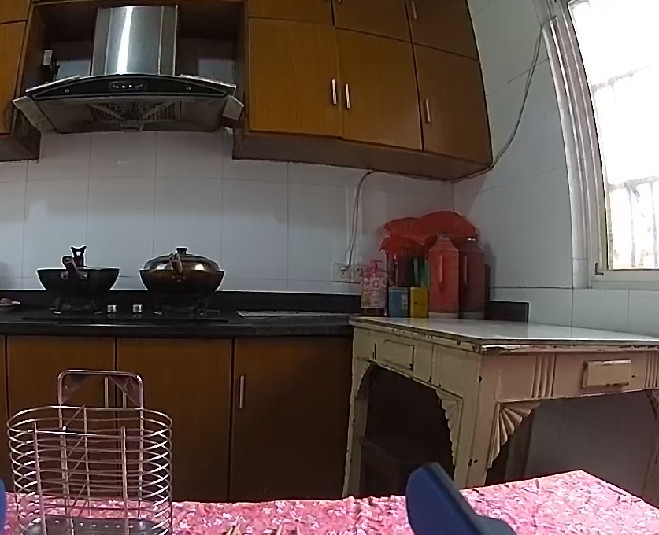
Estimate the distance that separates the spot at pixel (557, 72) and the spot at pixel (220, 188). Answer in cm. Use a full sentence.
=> Between the spot at pixel (557, 72) and the spot at pixel (220, 188), the distance is 151.9 centimeters.
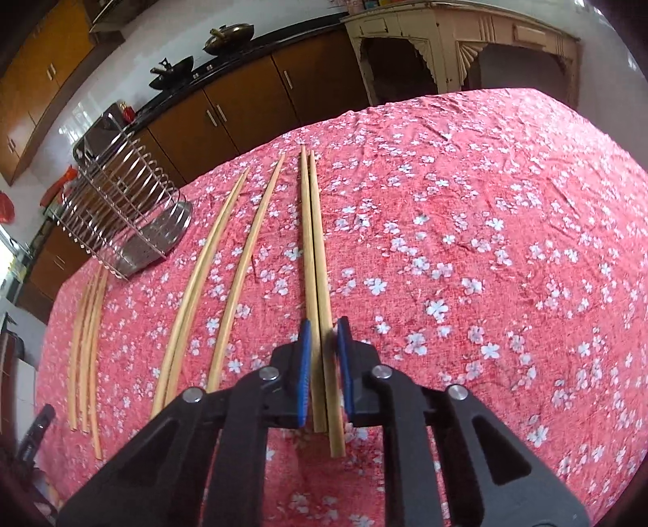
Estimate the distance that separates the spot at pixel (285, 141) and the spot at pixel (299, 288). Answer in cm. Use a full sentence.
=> Between the spot at pixel (285, 141) and the spot at pixel (299, 288), the distance is 22.0 centimeters.
